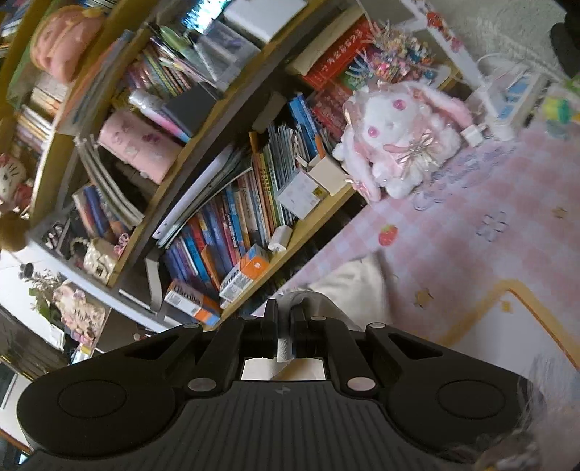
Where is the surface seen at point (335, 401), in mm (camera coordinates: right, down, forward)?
(12, 34, 51)

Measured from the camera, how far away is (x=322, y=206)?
0.546m

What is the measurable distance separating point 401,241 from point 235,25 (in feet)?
1.406

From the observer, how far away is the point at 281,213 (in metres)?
0.590

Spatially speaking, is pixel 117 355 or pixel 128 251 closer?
pixel 117 355

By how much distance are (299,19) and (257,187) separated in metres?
0.352

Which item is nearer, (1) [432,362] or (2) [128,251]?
(1) [432,362]

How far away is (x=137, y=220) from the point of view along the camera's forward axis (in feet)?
1.522

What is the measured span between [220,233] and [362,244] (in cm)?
32.1

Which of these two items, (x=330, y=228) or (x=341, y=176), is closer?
(x=341, y=176)

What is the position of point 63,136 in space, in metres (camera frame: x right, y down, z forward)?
(-0.535, -0.258, 0.462)

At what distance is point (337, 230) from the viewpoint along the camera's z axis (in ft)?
1.836

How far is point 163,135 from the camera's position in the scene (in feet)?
1.425

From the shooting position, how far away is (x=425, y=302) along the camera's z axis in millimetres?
284

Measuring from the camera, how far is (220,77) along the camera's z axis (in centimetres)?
35.6

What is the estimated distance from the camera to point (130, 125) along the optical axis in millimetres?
401

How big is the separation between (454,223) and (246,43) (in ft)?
1.335

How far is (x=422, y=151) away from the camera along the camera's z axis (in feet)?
1.139

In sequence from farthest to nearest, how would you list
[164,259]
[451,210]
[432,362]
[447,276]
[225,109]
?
1. [164,259]
2. [225,109]
3. [451,210]
4. [447,276]
5. [432,362]

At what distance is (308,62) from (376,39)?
14.7 centimetres

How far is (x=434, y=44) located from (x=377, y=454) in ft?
1.931

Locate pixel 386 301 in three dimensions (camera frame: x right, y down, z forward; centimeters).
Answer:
(13.8, 7.8, 33.2)

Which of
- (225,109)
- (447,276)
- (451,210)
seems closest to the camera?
(447,276)
